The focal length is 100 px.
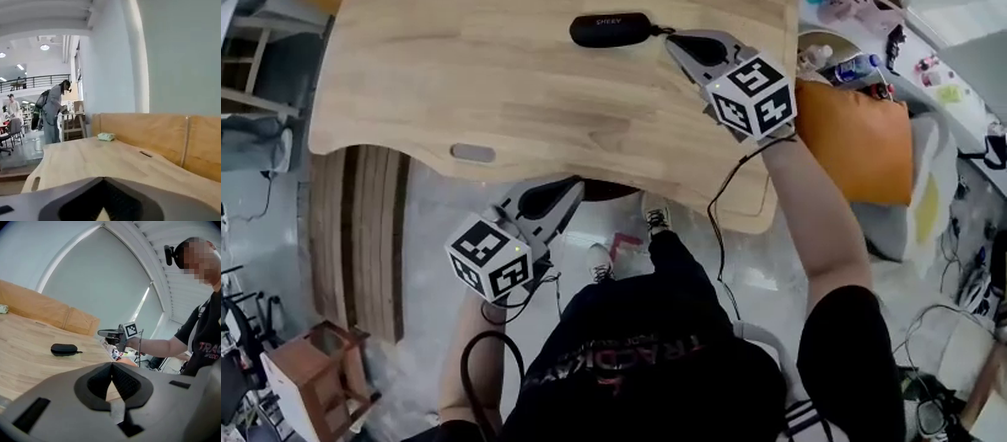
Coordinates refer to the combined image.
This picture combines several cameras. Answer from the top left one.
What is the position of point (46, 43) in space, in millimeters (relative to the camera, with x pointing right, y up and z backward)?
(-3653, 4095, -4997)

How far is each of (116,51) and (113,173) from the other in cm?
118.6

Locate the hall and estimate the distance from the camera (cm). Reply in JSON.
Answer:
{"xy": [53, 115], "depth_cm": 173.6}

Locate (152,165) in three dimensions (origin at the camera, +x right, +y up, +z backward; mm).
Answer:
(237, -290, -487)

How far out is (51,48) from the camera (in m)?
5.52

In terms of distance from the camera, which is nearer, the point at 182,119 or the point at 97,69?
the point at 182,119

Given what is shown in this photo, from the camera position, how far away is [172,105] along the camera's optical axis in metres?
0.70

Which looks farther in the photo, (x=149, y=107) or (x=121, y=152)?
(x=149, y=107)

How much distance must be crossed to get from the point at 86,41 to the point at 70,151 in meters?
2.50

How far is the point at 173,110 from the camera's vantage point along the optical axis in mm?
688

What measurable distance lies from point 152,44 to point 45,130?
1.98 meters

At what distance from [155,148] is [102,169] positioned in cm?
37.7

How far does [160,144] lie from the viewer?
23.18 inches

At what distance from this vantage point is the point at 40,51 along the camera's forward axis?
5.20 m

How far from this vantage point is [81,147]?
32.96 inches

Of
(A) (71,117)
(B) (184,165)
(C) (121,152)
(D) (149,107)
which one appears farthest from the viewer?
(A) (71,117)

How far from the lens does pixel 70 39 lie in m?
4.69

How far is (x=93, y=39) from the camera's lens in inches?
70.93
